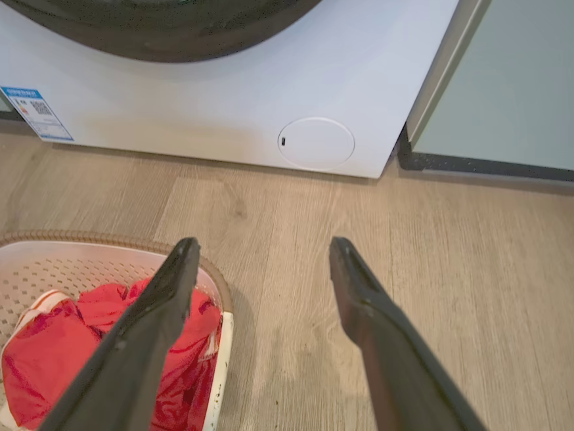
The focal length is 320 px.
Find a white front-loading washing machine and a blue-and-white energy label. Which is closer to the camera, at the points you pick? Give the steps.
White front-loading washing machine: at (209, 115), depth ~ 45.3 cm
Blue-and-white energy label: at (37, 113), depth ~ 51.3 cm
Depths: 45.3 < 51.3
Answer: white front-loading washing machine
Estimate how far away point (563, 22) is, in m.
0.297
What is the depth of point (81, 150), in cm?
60.1
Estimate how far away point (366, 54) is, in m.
0.342
